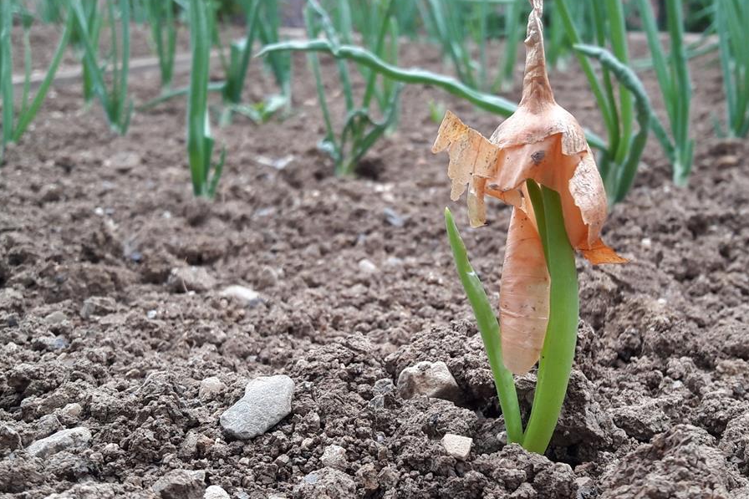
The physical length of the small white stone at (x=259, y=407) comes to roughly 23 millimeters.
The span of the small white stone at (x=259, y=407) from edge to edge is 13 millimeters.
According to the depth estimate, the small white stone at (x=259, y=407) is 289 millimeters from the camera.
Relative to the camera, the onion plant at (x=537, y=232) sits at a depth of 243 millimeters.
